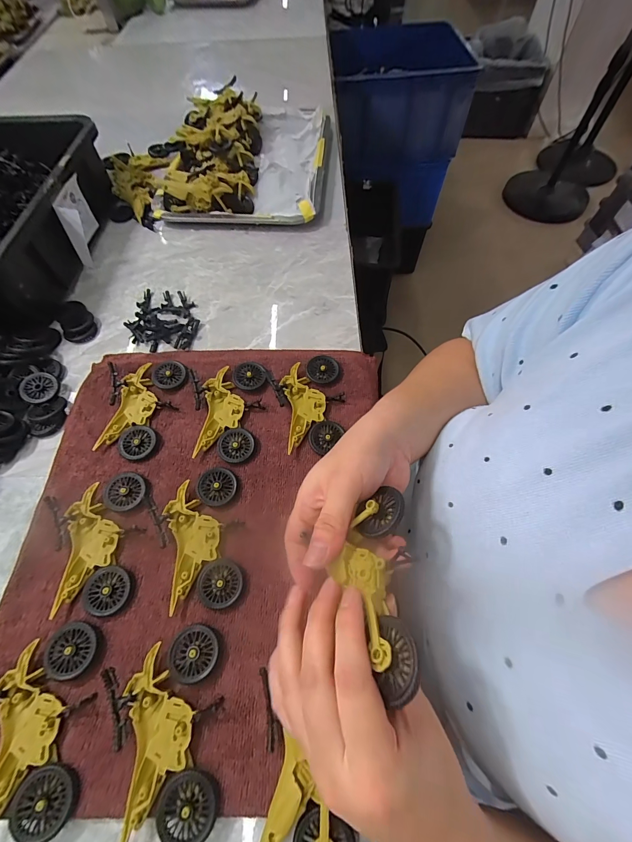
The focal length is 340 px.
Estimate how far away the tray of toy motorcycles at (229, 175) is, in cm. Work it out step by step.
Opposite edges: (155, 179), (324, 177)
Physical span ≈ 28.9 cm
Span in pixels = √((324 − 155)² + (179 − 177)²) = 169 px
Distance from the camera = focal length × physical span ÷ span in pixels = 340 × 28.9 ÷ 169 = 58.1 cm
